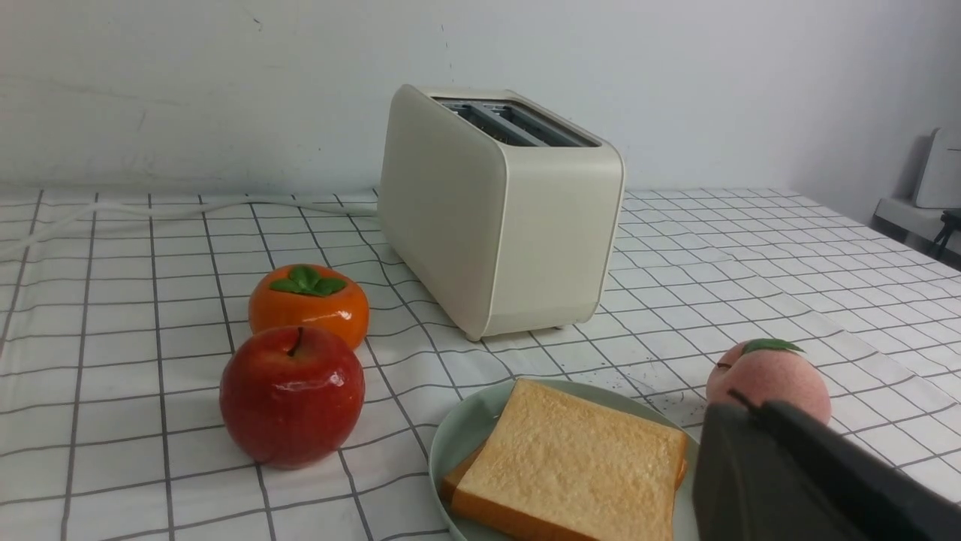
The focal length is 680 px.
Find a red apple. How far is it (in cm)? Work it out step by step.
Pixel: (291, 382)
Edge pixels: (220, 397), (363, 397)
Span in the image = 363 - 220 = 143 px
Real span: about 7.7 cm
Distance = focal length * real span / span in the image = 680 * 7.7 / 143 = 36.6 cm
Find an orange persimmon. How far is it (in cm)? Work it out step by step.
Pixel: (305, 295)
Edge pixels: (252, 293), (368, 312)
Span in the image = sqrt((368 - 252)^2 + (312 - 293)^2) = 118 px
Real span: about 7.9 cm
Distance = focal length * real span / span in the image = 680 * 7.9 / 118 = 45.5 cm
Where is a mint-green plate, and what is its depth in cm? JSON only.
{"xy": [465, 429], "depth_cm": 43.8}
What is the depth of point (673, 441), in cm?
41.8
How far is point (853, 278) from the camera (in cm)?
80.5
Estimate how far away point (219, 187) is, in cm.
74.1
